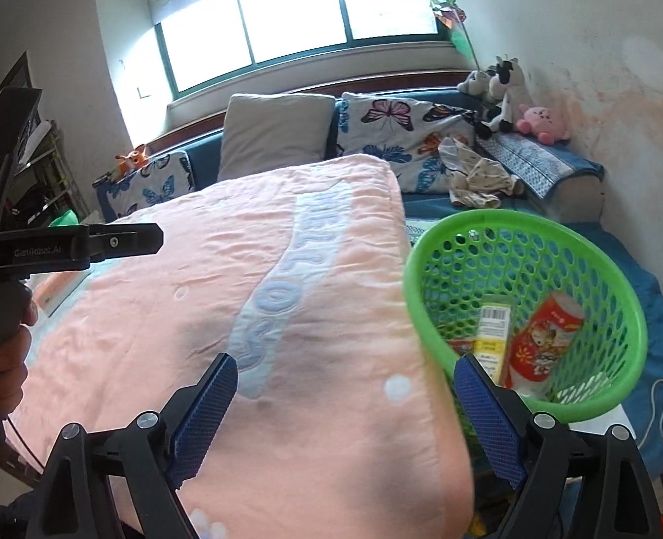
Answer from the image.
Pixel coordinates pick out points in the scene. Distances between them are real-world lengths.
Measured point to point, the point at column 508, row 196 and the point at column 304, row 408 are 1.04 m apart.
In the depth comparison of the point at column 235, row 478 and the point at column 292, row 25, the closer one is the point at column 235, row 478.
Measured from the camera, the point at column 354, row 270 is 0.32 m away.
Of the point at column 304, row 408 and the point at column 505, row 395, the more remote from the camera is the point at column 304, row 408.
For the point at column 420, row 362 versus the point at column 508, row 196, closer to the camera is the point at column 420, row 362.
As the crow flies, the point at column 235, row 478 to the point at column 420, row 362 is 0.16 m.
